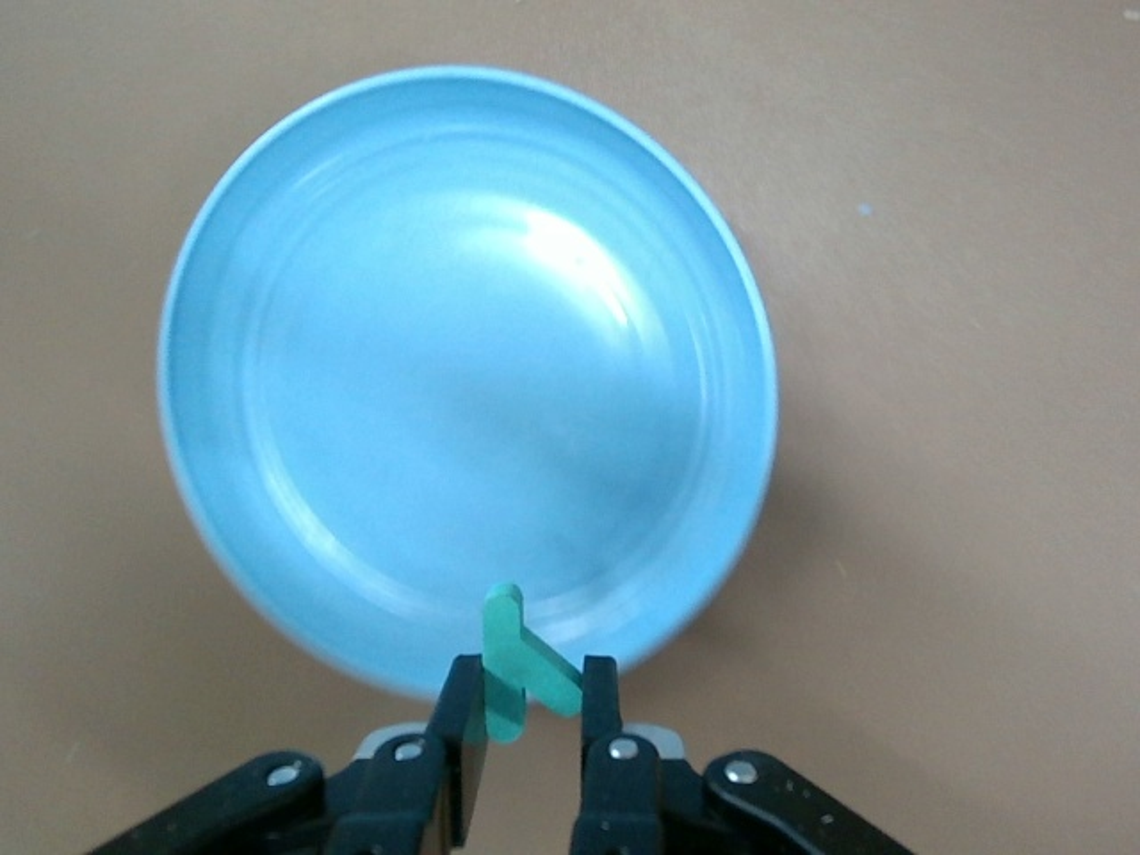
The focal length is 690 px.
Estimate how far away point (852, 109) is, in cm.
20.3
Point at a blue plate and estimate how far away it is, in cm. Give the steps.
Location: (465, 360)
Opposite edges: (165, 421), (769, 329)
Span in the image = √((769 - 165)² + (421 - 329)²) = 611 px
Real span ≈ 19.4 cm
Depth = focal length · real span / span in the image = 690 · 19.4 / 611 = 21.9 cm
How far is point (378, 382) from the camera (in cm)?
23.2
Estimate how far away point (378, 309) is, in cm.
22.7
